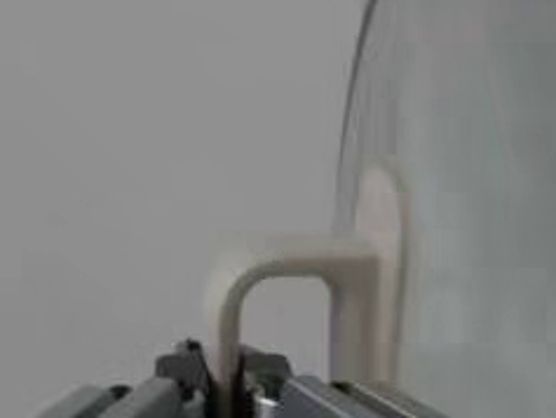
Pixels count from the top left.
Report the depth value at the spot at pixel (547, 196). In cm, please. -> 32.1 centimetres.
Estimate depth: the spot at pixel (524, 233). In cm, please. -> 34.3 centimetres.
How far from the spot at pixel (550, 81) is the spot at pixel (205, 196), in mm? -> 263 millimetres.
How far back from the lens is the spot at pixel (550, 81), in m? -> 0.310 metres.
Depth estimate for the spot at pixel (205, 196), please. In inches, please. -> 20.5 inches.
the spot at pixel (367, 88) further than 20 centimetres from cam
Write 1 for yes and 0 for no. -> 1
